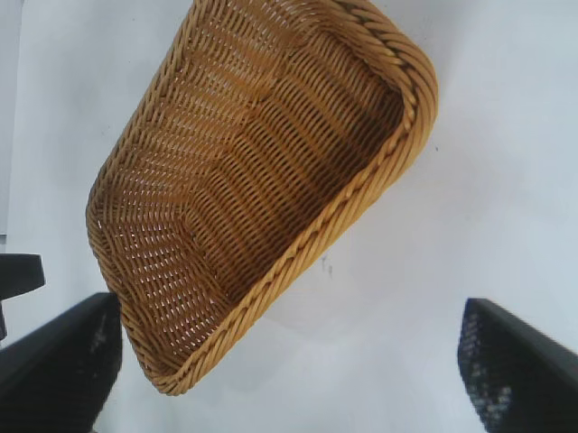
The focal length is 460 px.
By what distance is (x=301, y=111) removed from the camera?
346 millimetres

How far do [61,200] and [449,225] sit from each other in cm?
46.5

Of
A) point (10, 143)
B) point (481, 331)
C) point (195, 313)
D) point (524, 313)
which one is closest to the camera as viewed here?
point (481, 331)

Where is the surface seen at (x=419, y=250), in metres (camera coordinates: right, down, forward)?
(0.080, 0.028, 0.292)

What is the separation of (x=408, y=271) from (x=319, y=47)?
17.2cm

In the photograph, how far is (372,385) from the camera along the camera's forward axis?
1.007ft

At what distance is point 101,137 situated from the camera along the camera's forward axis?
1.685 feet

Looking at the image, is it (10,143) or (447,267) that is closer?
(447,267)

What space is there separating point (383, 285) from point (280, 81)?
6.77 inches

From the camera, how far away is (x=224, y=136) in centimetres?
37.2

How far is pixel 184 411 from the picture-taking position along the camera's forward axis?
0.425 metres

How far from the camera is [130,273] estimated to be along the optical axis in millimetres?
356

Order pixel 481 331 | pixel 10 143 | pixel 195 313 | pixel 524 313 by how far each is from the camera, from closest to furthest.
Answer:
pixel 481 331
pixel 524 313
pixel 195 313
pixel 10 143

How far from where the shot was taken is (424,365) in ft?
0.939

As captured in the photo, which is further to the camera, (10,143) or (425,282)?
(10,143)

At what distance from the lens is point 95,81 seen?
0.527 metres

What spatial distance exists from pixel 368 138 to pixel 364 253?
78mm

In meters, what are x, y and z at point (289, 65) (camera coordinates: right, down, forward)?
(-0.002, -0.108, 0.355)

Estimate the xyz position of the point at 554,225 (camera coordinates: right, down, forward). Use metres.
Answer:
(0.140, 0.011, 0.251)

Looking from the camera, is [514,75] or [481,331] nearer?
[481,331]

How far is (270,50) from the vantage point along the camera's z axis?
0.348 metres

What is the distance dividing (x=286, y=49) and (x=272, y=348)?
22.9cm

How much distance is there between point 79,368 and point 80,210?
0.477 metres
